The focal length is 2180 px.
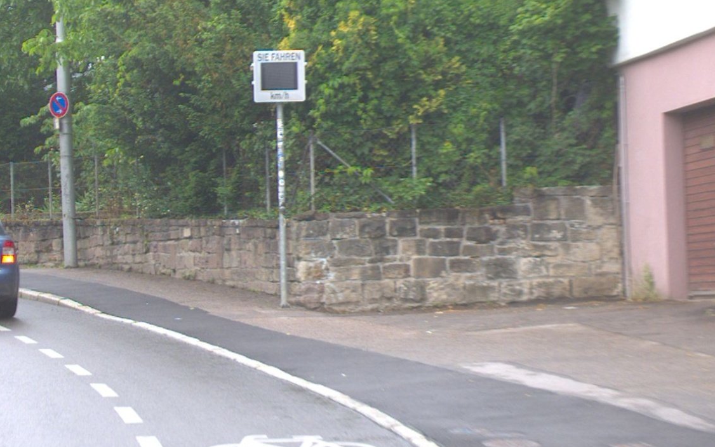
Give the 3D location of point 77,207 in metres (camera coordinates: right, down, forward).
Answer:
(-5.63, -0.32, 43.52)

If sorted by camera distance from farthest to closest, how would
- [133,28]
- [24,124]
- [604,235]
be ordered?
1. [24,124]
2. [133,28]
3. [604,235]

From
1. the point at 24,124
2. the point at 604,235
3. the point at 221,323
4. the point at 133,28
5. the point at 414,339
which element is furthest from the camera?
the point at 24,124

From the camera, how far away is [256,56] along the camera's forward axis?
28416 mm

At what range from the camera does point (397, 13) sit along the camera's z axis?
2671cm

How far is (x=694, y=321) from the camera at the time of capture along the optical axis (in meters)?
21.7

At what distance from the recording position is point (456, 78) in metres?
27.3

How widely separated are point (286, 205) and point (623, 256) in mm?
4849

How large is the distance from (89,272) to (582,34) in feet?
33.6

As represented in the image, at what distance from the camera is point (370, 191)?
26.9m

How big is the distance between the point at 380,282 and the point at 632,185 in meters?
3.26

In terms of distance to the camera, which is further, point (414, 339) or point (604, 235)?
point (604, 235)

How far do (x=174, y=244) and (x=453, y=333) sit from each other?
11.5 meters

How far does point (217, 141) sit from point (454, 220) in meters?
5.25

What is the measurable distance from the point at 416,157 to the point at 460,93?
989 mm

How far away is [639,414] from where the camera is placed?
1389 centimetres

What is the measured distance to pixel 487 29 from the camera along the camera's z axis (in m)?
27.8

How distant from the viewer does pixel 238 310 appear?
86.8 feet

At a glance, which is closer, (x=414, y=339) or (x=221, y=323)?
(x=414, y=339)

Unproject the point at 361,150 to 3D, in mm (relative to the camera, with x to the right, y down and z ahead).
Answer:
(47, -903, 27021)

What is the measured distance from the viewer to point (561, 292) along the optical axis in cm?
2643

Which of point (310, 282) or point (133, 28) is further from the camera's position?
point (133, 28)

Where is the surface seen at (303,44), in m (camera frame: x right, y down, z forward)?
(-0.67, -2.20, 26.84)
